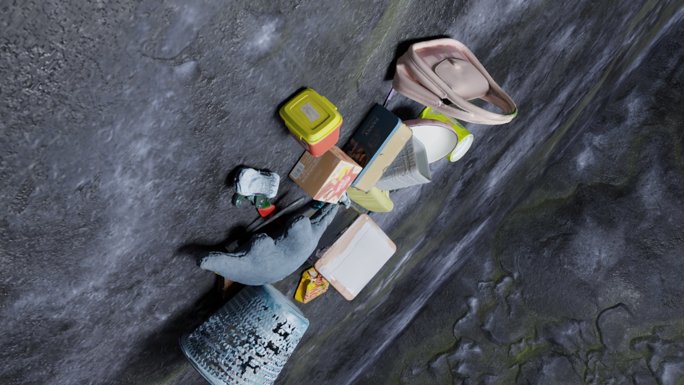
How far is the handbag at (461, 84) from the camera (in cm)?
95.6
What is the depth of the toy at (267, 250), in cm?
97.4
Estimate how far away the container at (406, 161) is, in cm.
106.8
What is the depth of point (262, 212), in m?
0.975
